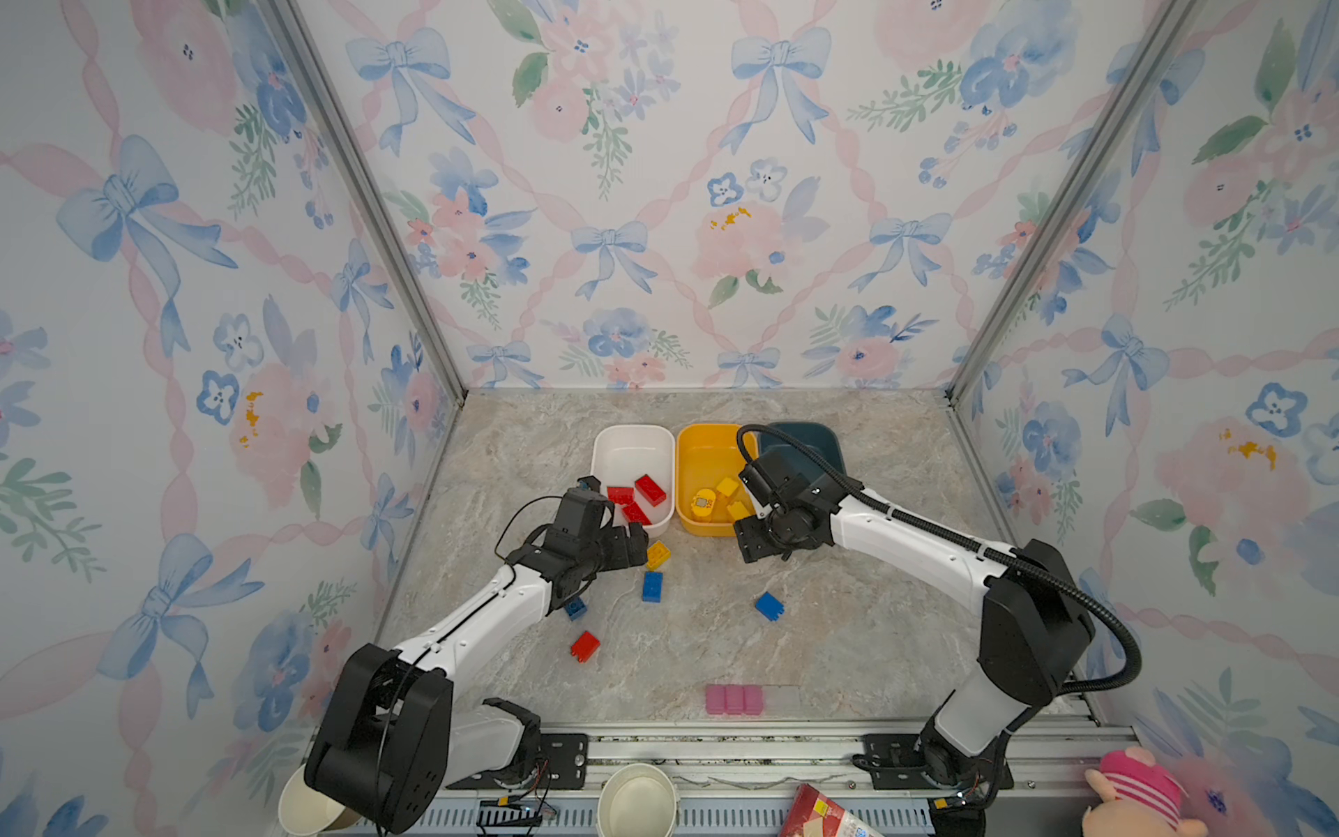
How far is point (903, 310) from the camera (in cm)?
110.6
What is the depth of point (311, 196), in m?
0.782
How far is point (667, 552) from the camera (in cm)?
95.9
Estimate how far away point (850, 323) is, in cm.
112.8
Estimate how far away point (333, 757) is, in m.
0.423
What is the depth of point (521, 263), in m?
1.014
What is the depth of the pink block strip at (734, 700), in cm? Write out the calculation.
Real size ≈ 9.1 cm
Edges: (705, 700), (763, 700)
Apparent size = 763 - 705 = 58 px
Focal length ≈ 520 px
Depth = focal length · real size / apparent size = 520 · 9.1 / 58 = 81.6 cm
